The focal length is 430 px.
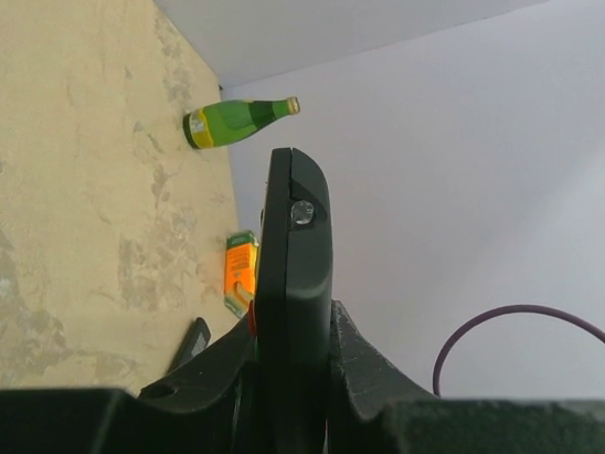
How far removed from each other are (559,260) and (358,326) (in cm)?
39.0

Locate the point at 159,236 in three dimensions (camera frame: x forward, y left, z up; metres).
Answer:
(0.562, 0.183, -0.013)

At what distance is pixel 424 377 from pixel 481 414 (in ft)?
2.690

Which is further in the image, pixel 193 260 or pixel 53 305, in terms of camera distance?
pixel 193 260

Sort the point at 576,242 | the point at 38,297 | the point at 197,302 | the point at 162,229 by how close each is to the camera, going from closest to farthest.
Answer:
the point at 38,297 → the point at 162,229 → the point at 197,302 → the point at 576,242

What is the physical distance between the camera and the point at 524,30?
0.847 meters

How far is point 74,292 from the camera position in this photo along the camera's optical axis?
397 mm

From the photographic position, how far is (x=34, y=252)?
364 mm

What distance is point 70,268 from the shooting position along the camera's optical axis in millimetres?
398

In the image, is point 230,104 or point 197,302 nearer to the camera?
point 197,302

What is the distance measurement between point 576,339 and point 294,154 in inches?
32.48

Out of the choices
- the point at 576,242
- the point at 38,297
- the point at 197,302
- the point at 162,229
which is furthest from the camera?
the point at 576,242

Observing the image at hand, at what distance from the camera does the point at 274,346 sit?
79mm

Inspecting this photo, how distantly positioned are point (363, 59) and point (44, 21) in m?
0.637

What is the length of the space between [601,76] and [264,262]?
97.5 cm

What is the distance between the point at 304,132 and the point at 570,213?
1.785ft

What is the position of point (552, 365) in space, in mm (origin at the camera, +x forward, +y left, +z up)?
(730, -443, -245)

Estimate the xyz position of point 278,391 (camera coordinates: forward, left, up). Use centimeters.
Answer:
(8.5, 0.5, -3.3)

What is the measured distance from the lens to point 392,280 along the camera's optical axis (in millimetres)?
821

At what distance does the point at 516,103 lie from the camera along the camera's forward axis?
826mm

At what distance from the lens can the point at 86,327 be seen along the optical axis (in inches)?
15.85

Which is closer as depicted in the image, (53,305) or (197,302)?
(53,305)

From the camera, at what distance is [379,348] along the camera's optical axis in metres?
0.805
